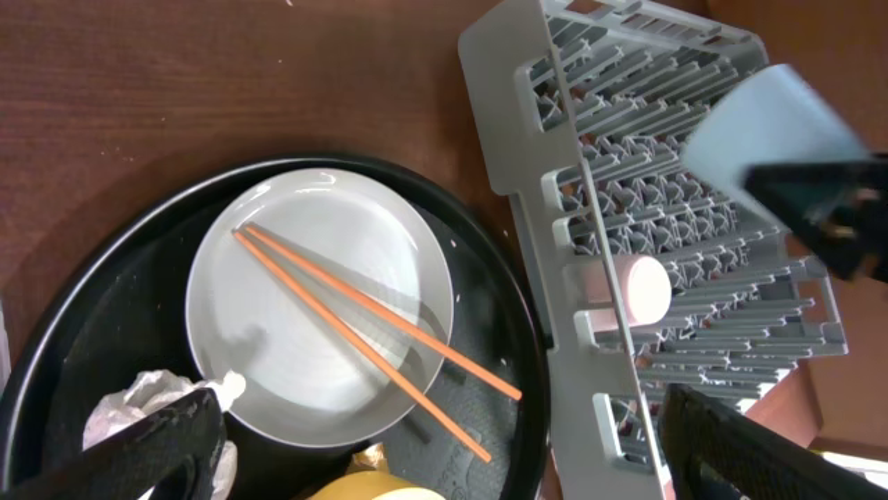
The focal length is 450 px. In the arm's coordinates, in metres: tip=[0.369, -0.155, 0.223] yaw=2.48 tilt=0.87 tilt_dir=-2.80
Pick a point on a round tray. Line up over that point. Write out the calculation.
Round tray: at (108, 334)
Spot straight below the gripper: (245, 375)
Gap right in the picture ≈ -0.074 m
Gap up in the picture ≈ 0.022 m
Picture right, in the arm's axes = (cos(yaw), sin(yaw)) = (cos(2.48), sin(2.48)) = (-0.789, 0.614)
Picture up, in the arm's axes = (-sin(yaw), cos(yaw)) = (-0.614, -0.789)
Move = gap right × picture right + gap up × picture up = -0.074 × (-0.789, 0.614) + 0.022 × (-0.614, -0.789) = (0.045, -0.063) m
Target = tip + move = (0.369, -0.155) + (0.045, -0.063) = (0.414, -0.218) m
Distance to move = √(0.045² + (-0.063)²) = 0.077 m
Lined up before the move (within 0.02 m)? 0.077 ≥ 0.02, so no
